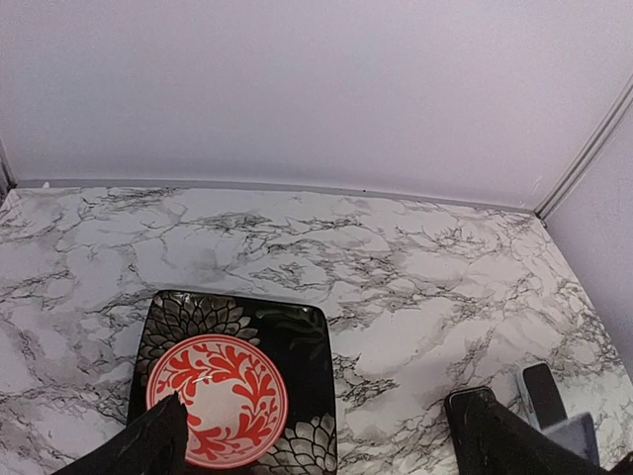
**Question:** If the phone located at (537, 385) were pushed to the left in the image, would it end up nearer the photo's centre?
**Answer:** yes

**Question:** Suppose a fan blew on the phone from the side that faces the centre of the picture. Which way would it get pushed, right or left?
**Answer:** right

